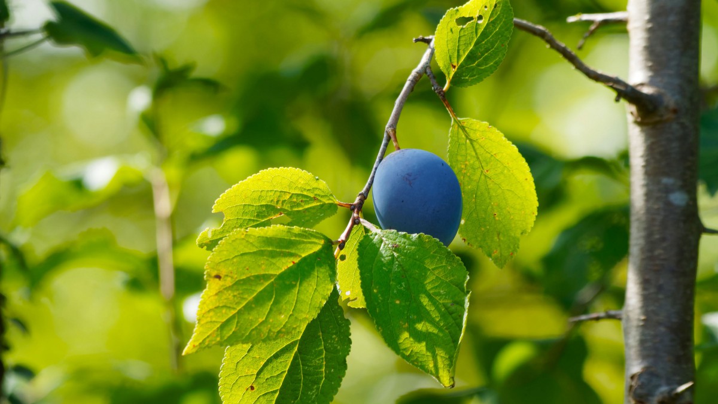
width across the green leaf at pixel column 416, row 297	3 cm.
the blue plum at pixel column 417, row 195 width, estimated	3 cm.
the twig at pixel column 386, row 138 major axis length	7 cm.
